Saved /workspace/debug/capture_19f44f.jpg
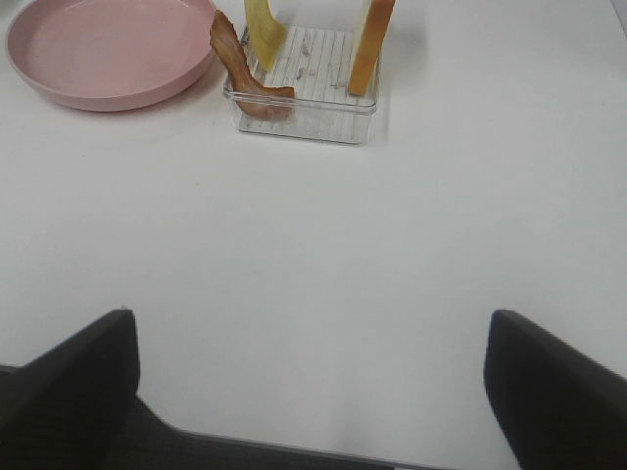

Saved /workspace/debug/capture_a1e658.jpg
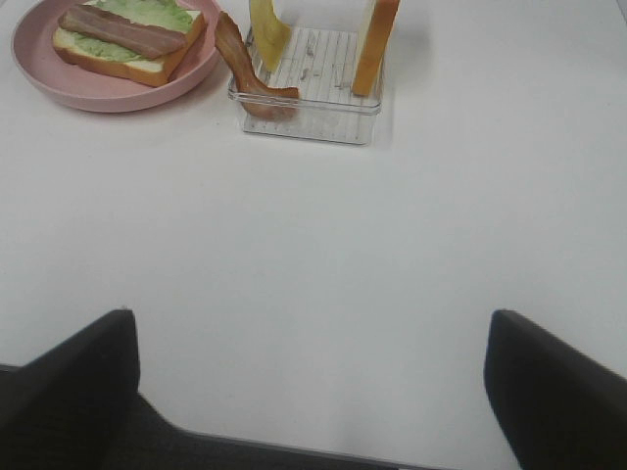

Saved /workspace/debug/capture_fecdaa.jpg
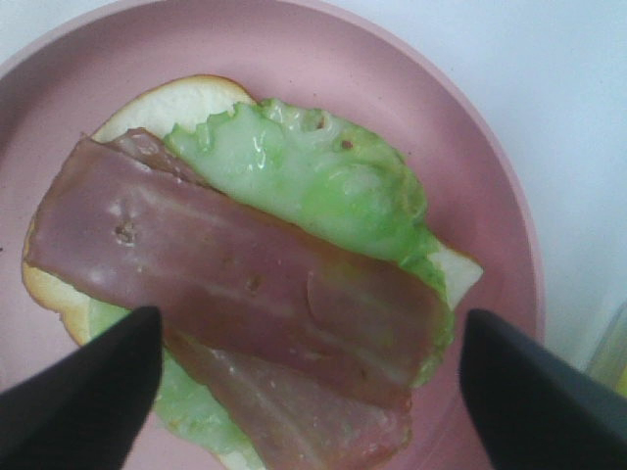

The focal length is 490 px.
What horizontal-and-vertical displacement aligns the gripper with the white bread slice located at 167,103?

left by 4.6 cm; up by 5.0 cm

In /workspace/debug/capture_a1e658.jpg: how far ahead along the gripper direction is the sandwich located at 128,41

39.9 cm

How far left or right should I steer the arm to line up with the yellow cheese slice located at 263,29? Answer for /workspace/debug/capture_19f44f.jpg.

left by 4.1 cm

